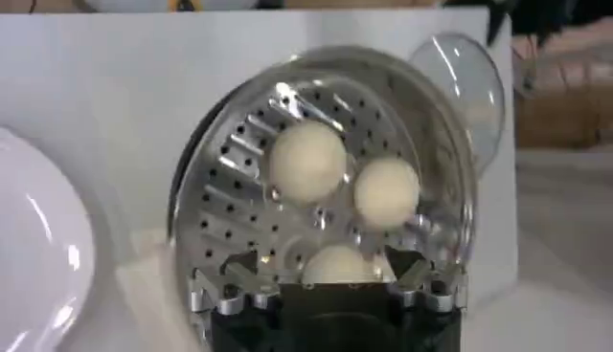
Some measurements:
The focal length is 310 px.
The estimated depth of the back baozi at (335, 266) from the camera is 31.0 cm.
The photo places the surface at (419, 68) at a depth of 55.5 cm.
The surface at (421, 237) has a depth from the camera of 37.3 cm.
